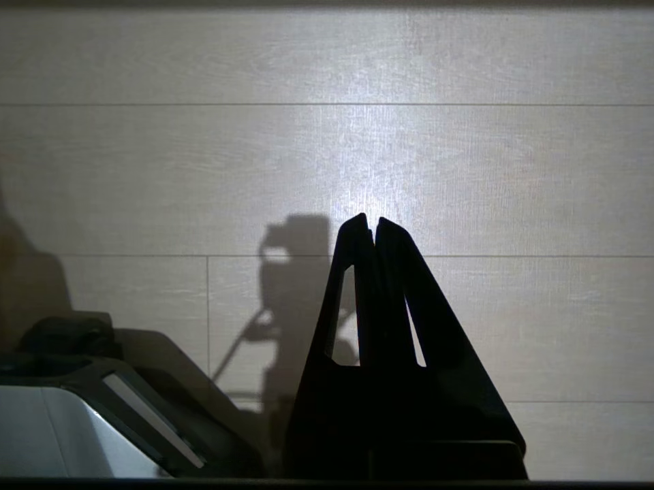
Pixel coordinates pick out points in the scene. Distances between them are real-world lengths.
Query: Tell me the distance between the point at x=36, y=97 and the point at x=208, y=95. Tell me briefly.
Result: About 22.0 centimetres.
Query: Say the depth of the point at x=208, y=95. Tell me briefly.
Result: Looks like 56.4 centimetres.
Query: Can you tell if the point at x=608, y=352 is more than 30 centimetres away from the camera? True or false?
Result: True.
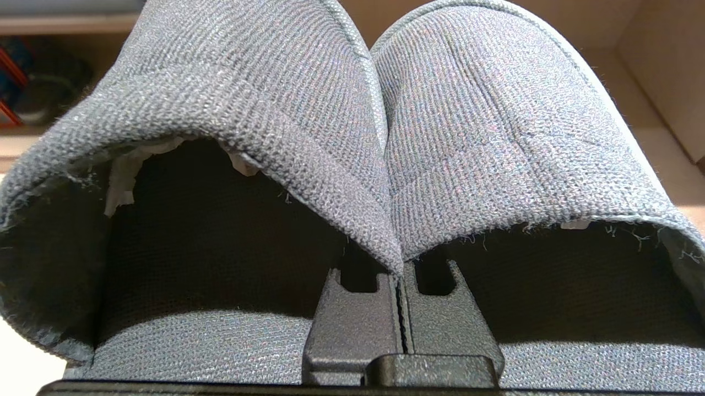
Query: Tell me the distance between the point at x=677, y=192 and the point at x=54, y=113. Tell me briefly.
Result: About 168.8 centimetres.
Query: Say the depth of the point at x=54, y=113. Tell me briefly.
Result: Looks like 97.5 centimetres.
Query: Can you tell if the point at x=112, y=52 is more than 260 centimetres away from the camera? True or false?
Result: False.
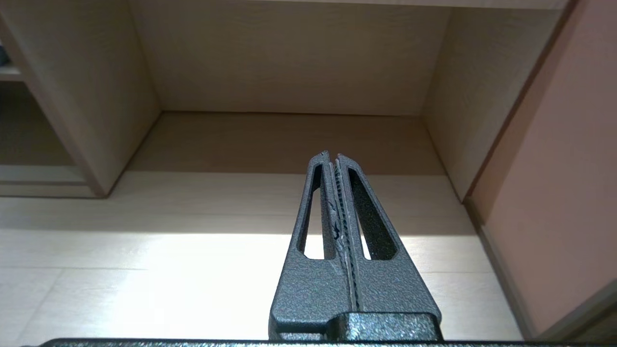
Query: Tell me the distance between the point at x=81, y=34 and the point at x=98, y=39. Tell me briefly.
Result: About 7.2 centimetres.
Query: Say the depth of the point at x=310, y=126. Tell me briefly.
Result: Looks like 131.3 centimetres.
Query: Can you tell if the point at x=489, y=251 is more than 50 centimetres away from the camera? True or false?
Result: True.
